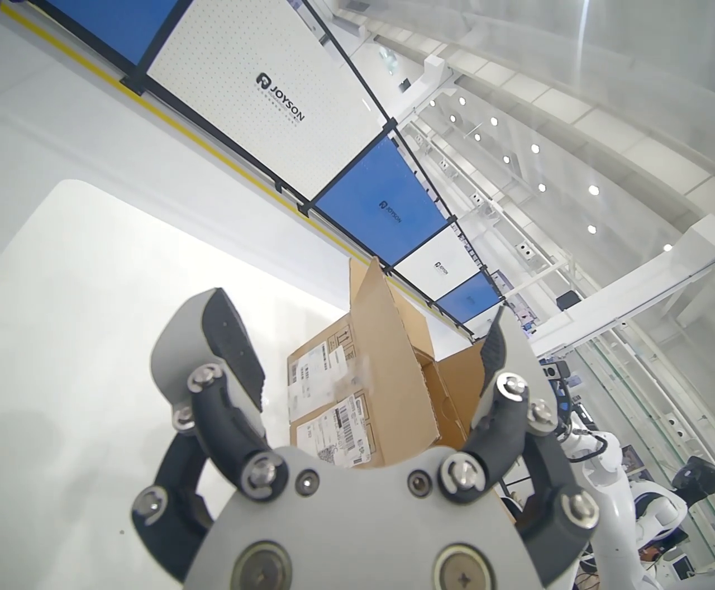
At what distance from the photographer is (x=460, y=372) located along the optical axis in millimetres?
609

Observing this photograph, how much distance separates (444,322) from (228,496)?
4.660 meters

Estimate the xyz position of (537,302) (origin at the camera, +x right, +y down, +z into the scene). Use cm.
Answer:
(388.4, 18.0, 596.3)

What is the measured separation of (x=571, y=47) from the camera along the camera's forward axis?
396.8 cm

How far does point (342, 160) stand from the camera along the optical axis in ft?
7.712

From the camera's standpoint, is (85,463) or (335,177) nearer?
(85,463)

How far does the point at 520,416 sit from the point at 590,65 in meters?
6.523

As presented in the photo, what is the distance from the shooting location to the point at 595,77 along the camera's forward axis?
13.031 feet

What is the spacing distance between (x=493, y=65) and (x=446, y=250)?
17.069ft

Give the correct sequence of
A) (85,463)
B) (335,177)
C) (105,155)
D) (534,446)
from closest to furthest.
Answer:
(534,446)
(85,463)
(105,155)
(335,177)

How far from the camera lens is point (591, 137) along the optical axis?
4347 millimetres

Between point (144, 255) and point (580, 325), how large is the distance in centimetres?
659.8

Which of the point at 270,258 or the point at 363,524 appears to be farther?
the point at 270,258

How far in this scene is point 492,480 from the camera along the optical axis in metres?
0.058

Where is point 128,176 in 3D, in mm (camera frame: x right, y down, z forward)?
(-1154, -573, 1228)

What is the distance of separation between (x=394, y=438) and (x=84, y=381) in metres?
0.319

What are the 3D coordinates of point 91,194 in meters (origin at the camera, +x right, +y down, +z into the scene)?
(-0.395, -0.145, 0.359)

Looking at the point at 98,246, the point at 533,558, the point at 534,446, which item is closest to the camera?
the point at 533,558

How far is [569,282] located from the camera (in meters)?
5.786

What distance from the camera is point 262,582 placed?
44 millimetres

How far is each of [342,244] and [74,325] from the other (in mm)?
2764

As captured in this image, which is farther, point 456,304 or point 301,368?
point 456,304

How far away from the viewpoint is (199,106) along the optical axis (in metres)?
1.795
